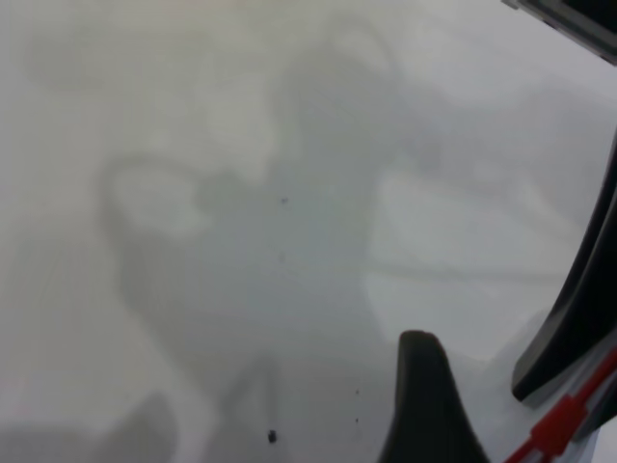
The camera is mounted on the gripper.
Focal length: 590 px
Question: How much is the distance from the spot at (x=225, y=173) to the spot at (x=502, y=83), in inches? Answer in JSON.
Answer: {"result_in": 8.2}

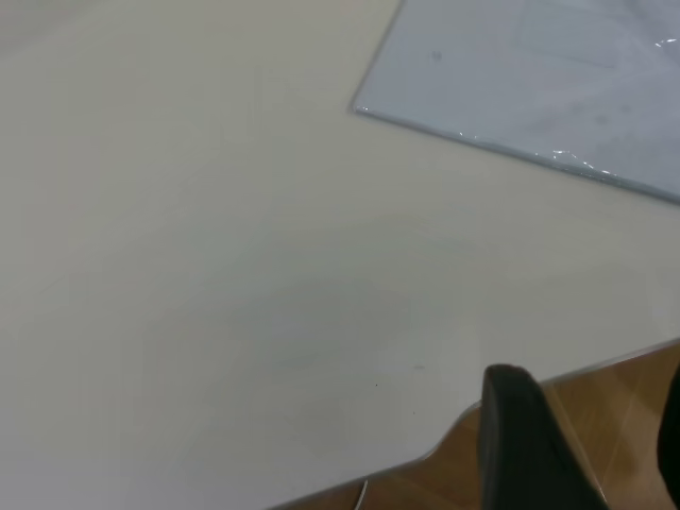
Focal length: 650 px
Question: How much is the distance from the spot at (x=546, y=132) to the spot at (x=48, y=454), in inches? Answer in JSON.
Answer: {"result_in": 18.3}

